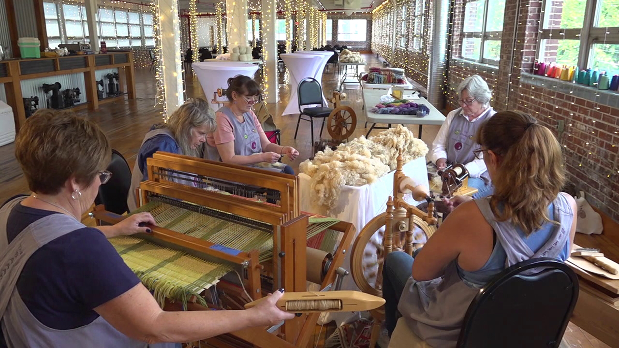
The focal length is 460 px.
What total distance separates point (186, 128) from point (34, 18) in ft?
29.2

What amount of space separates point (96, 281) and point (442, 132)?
2610 mm

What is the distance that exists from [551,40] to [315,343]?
4.25m

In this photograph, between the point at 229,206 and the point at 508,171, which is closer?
the point at 508,171

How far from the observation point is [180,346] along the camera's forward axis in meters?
1.49

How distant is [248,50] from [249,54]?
0.08 metres

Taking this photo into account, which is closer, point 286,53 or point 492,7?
point 492,7

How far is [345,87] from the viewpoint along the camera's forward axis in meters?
12.6

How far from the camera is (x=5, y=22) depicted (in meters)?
8.42

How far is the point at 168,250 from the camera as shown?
4.91 ft

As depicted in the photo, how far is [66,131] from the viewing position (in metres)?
1.06

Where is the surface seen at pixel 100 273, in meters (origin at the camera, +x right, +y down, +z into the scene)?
(-0.43, 0.21, 0.94)

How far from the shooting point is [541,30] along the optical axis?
16.1 feet

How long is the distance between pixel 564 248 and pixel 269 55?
8.64 meters

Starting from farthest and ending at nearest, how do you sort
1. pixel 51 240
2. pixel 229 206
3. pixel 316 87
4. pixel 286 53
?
1. pixel 286 53
2. pixel 316 87
3. pixel 229 206
4. pixel 51 240

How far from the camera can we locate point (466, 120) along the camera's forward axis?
302 cm

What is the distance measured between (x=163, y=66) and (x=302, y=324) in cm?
492

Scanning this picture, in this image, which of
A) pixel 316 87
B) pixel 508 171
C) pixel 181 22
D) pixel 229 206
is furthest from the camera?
pixel 181 22

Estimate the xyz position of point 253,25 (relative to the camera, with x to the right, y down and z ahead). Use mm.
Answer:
(-2945, -7799, 24125)

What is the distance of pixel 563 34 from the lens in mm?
4512

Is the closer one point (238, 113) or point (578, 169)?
point (238, 113)

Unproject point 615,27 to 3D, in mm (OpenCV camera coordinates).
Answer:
(2385, -1144, 3570)

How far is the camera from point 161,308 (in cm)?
130
